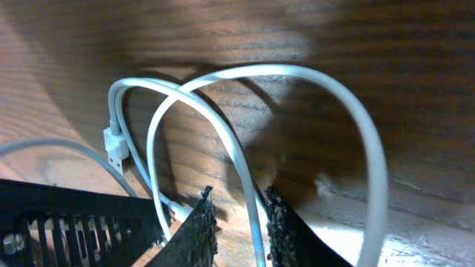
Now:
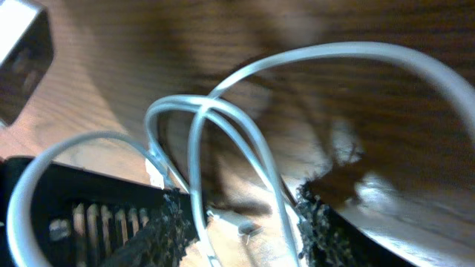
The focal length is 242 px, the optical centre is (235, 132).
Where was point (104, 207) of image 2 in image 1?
[61, 220]
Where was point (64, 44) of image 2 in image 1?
[13, 54]
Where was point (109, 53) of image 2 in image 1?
[62, 59]
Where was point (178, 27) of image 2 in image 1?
[128, 26]
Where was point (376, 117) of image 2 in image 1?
[329, 98]
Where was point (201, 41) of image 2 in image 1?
[152, 38]
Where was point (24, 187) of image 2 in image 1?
out of view
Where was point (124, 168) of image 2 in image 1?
[95, 180]
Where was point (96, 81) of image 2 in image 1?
[53, 92]
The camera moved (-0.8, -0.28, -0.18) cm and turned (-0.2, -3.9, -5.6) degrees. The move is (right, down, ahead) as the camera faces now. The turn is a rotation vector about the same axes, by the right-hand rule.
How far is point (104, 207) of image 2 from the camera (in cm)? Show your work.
Same point in image 1: (61, 220)
Lens distortion: small
With the camera's turn undone = (61, 220) rotated by (0.2, 3.9, 5.6) degrees = (78, 199)
Shift in x = 78 − 104 = -26 px
Pixels from centre = 78 − 235 = -157 px
Depth = (focal length × move right − pixels from centre × move ahead) ÷ shift = (242 × (-0.8) − (-157) × (-0.18)) ÷ (-26) = (-193.6 − 28.26) ÷ (-26) = -221.86 ÷ (-26) = 8.5 cm
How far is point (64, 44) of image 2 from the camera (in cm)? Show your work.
Same point in image 1: (13, 54)
Lens distortion: small
With the camera's turn undone = (13, 54) rotated by (0.2, 3.9, 5.6) degrees = (49, 38)
Shift in x = 49 − 64 = -15 px
Pixels from centre = 49 − 235 = -186 px
Depth = (focal length × move right − pixels from centre × move ahead) ÷ shift = (242 × (-0.8) − (-186) × (-0.18)) ÷ (-15) = (-193.6 − 33.48) ÷ (-15) = -227.08 ÷ (-15) = 15.1 cm
